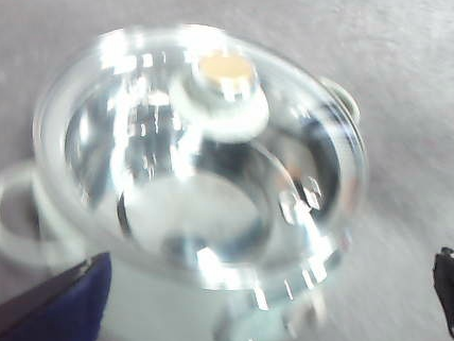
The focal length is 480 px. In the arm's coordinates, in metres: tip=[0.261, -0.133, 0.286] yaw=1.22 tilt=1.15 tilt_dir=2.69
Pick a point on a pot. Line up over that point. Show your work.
Pot: at (56, 233)
Spot straight below the gripper: below the picture
Offset right in the picture ≈ -0.103 m
Offset up in the picture ≈ 0.106 m
Picture right, in the arm's axes = (cos(yaw), sin(yaw)) = (cos(1.22), sin(1.22)) = (0.344, 0.939)
Picture up, in the arm's axes = (-sin(yaw), cos(yaw)) = (-0.939, 0.344)
Move = offset right · picture right + offset up · picture up = -0.103 · (0.344, 0.939) + 0.106 · (-0.939, 0.344) = (-0.135, -0.060) m
Goal = tip + move = (0.261, -0.133) + (-0.135, -0.060) = (0.126, -0.193) m
Distance to move = √((-0.135)² + (-0.060)²) = 0.148 m
Lined up to begin with (within 0.02 m)? 0.148 ≥ 0.02, so no
